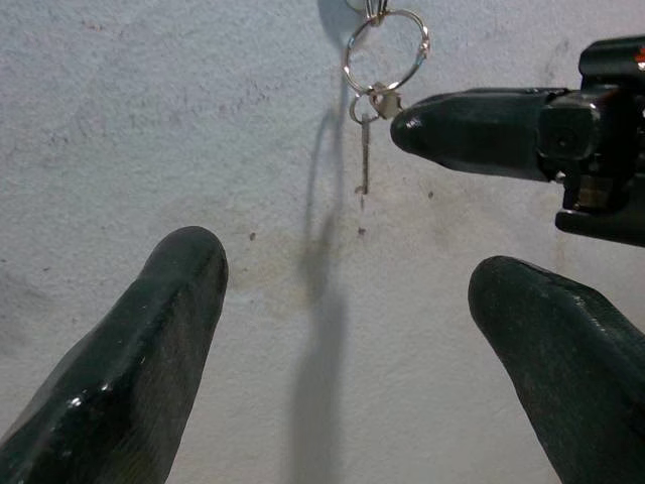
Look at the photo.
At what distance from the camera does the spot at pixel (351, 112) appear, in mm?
I'd say 213 millimetres.

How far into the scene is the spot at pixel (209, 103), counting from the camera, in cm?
Approximately 18.4 centimetres.

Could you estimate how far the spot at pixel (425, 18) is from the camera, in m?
It's 0.212 metres away.

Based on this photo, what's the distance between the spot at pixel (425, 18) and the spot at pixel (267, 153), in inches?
About 4.3 inches.

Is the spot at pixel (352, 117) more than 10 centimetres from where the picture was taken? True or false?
True

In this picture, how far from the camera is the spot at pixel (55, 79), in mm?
Roughly 158 millimetres from the viewpoint.

